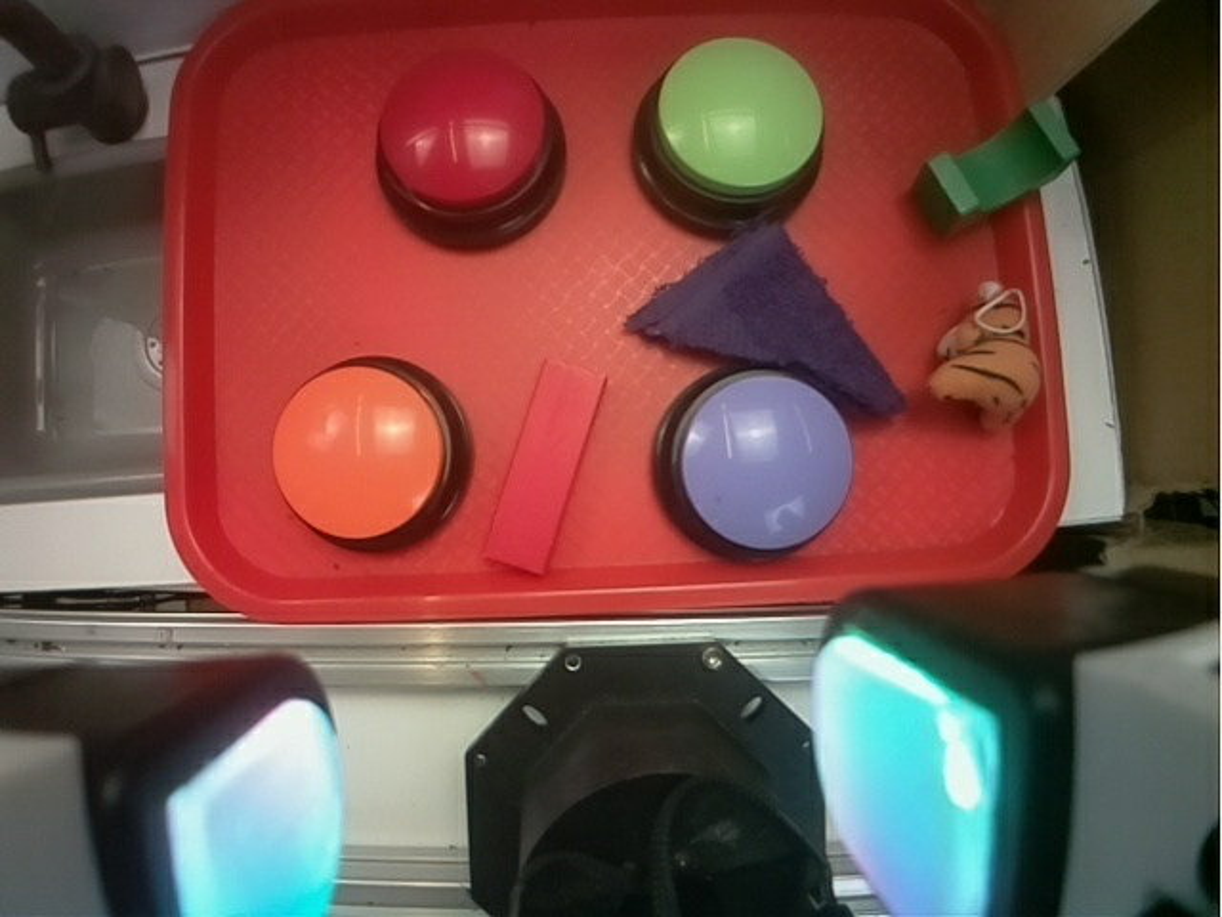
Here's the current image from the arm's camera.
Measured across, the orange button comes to 0.073 m.
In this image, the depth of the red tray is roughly 0.292 m.
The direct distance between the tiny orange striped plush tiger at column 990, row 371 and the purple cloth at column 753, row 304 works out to 0.101 m.
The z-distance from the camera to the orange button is 0.260 m.
